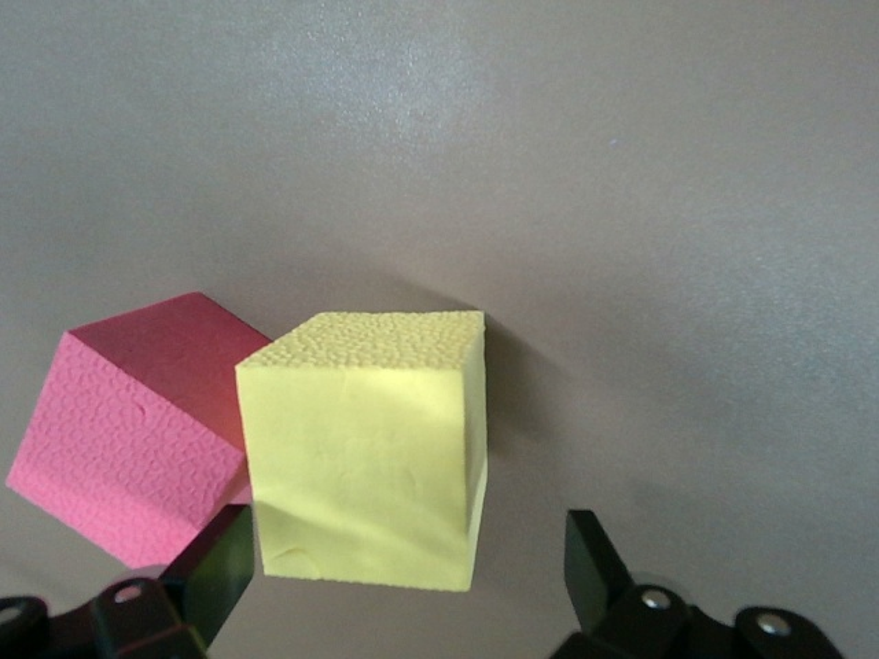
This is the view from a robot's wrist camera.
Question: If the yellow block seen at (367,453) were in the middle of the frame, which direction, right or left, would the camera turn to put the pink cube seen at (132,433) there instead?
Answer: left

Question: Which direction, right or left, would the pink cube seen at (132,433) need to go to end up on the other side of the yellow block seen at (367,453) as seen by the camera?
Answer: right

